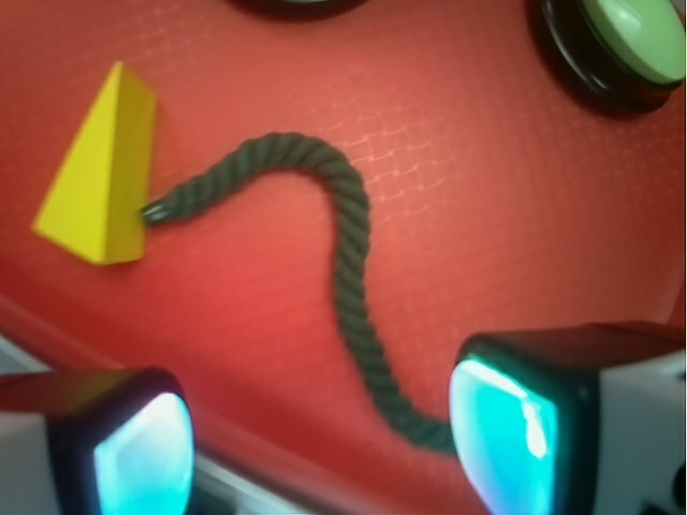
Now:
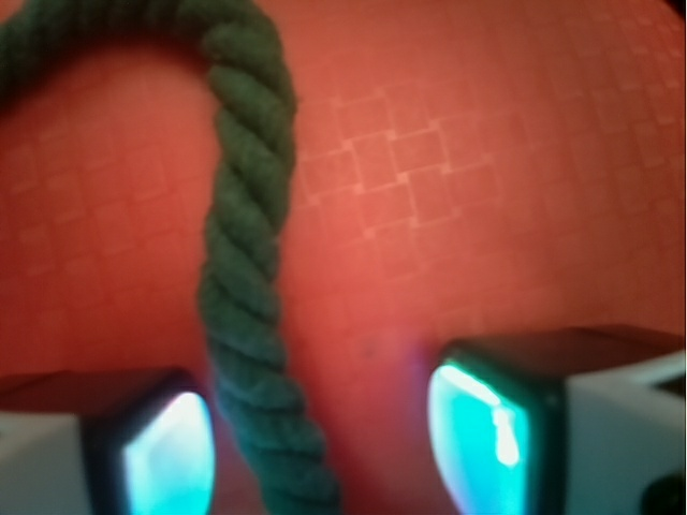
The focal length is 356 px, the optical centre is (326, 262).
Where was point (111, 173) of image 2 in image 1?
[280, 235]
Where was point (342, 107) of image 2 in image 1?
[389, 198]
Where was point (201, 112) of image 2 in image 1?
[322, 203]
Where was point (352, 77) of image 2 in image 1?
[392, 183]
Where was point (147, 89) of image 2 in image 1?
[294, 192]
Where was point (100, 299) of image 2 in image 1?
[280, 296]
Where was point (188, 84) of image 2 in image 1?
[314, 189]
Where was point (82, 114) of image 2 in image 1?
[261, 205]
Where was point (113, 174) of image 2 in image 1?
[281, 235]
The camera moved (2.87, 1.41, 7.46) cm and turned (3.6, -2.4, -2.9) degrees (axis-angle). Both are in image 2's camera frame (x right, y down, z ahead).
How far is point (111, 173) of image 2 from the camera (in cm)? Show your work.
Same point in image 1: (280, 235)
Lens distortion: too large to triangulate
Depth ~ 6.5 cm
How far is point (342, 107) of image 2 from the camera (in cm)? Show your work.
Same point in image 1: (389, 198)
Lens distortion: small
With the camera's turn undone = (389, 198) rotated by (-3.6, 2.4, 2.9) degrees = (406, 224)
Shift in y = 224 - 107 = 117 px
Pixels from centre = 224 - 262 = -38 px
Depth = (focal length * move down - pixels from centre * move ahead) / shift = (356 * 1.41 - (-38) * 7.46) / 117 = (501.96 - (-283.48)) / 117 = 785.44 / 117 = 6.7 cm
